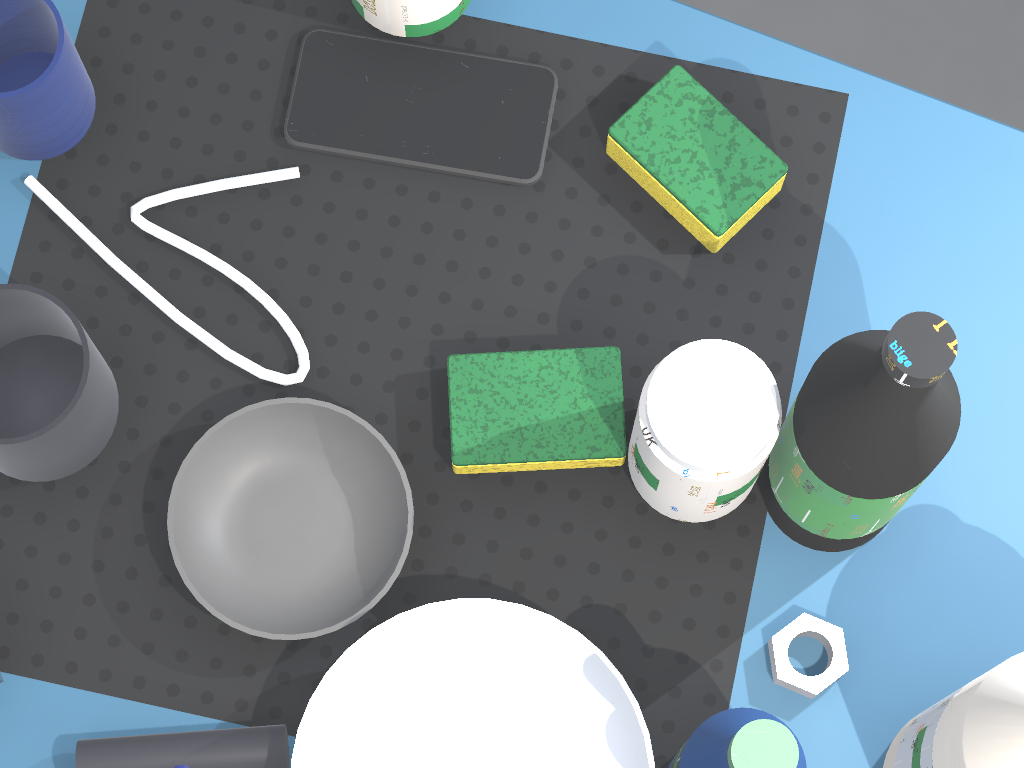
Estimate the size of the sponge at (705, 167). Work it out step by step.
Actual size ≈ 9.1 cm
Endpoints: (636, 102), (755, 214)
Apparent size = √((755 - 636)² + (214 - 102)²) = 163 px
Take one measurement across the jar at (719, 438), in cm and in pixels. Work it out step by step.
Actual size ≈ 7.1 cm
Endpoints: (640, 399), (765, 461)
Apparent size = √((765 - 640)² + (461 - 399)²) = 140 px
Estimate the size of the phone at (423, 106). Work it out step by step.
Actual size ≈ 14.8 cm
Endpoints: (293, 85), (549, 128)
Apparent size = √((549 - 293)² + (128 - 85)²) = 260 px
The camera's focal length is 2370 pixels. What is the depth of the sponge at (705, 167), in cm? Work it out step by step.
Depth = focal length × actual size / apparent size = 2370 × 9.1 / 163 = 132.3 cm
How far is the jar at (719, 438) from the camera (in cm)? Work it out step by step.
Depth = focal length × actual size / apparent size = 2370 × 7.1 / 140 = 120.2 cm
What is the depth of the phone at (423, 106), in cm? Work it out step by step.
Depth = focal length × actual size / apparent size = 2370 × 14.8 / 260 = 134.9 cm
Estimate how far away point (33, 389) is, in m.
1.319
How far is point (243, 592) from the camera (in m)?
1.286
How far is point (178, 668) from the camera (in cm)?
128.6
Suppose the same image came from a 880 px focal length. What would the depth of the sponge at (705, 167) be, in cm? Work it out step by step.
Depth = focal length × actual size / apparent size = 880 × 9.1 / 163 = 49.1 cm
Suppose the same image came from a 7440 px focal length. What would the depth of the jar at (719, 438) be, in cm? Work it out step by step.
Depth = focal length × actual size / apparent size = 7440 × 7.1 / 140 = 377.3 cm
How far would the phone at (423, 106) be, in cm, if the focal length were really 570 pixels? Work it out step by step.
Depth = focal length × actual size / apparent size = 570 × 14.8 / 260 = 32.4 cm
